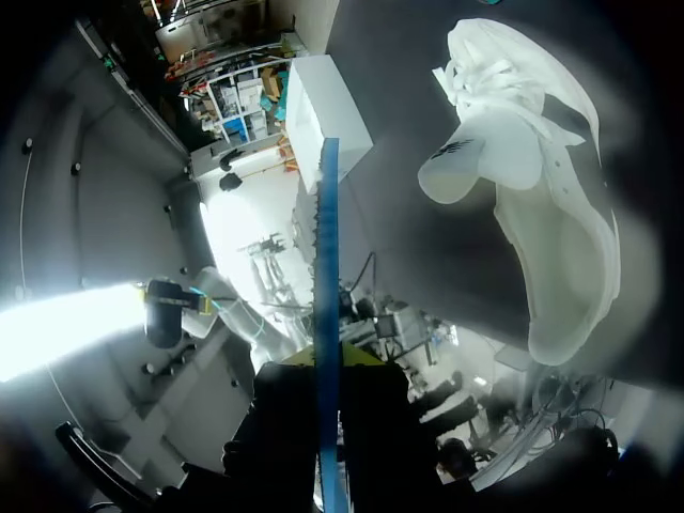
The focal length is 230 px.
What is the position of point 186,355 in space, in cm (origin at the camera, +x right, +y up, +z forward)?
(-219.3, -141.8, 259.6)

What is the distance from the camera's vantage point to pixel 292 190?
15.073ft

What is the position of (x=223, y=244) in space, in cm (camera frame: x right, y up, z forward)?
(-227.7, 31.5, 424.6)

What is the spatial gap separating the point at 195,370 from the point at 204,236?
8.879 feet

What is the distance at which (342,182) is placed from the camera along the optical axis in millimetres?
689

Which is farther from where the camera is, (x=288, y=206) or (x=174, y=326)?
(x=288, y=206)

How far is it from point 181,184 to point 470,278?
17.961 feet

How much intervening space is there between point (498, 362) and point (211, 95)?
13.928 feet

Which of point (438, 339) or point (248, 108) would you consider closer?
point (438, 339)

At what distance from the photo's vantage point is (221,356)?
3.596 meters

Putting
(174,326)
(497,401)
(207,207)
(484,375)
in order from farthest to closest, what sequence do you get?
(207,207), (484,375), (497,401), (174,326)

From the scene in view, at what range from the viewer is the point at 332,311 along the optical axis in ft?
0.251

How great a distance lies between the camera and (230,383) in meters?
3.418

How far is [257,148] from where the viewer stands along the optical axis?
173.98 inches

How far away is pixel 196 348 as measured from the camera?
113.74 inches

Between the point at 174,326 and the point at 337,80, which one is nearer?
the point at 174,326

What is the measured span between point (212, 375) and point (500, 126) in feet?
13.421

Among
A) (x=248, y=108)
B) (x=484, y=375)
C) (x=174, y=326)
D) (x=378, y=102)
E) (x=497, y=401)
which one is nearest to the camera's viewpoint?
(x=174, y=326)

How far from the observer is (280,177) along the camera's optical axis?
14.936 feet

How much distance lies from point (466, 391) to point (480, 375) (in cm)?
40.3

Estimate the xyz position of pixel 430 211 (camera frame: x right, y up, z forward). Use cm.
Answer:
(15.8, 8.0, 34.5)

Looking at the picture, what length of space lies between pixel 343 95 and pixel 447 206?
0.334 metres

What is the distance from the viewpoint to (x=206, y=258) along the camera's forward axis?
4085 millimetres
